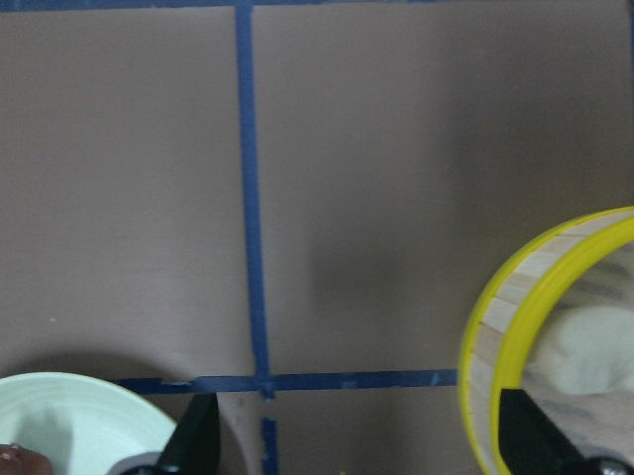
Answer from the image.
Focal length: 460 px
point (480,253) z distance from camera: 28.4 centimetres
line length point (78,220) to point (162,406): 12.7 centimetres
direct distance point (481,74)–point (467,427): 21.6 centimetres
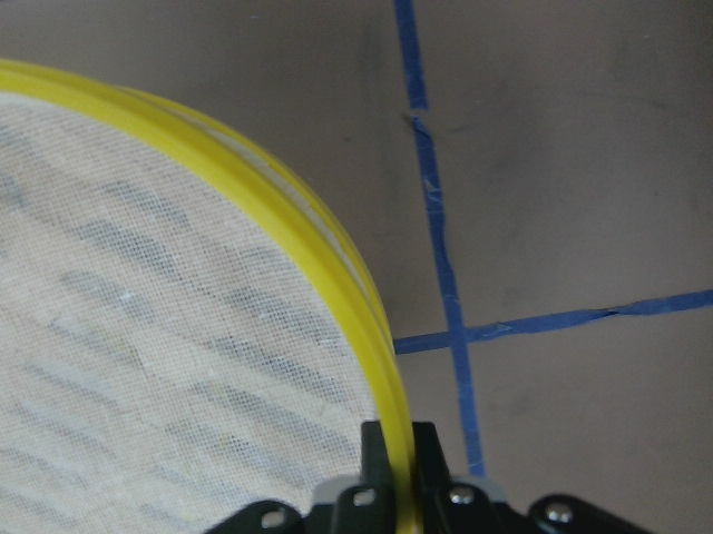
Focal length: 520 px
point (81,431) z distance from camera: 16.6 centimetres
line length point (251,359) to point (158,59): 21.0 centimetres
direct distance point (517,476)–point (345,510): 25.4 centimetres
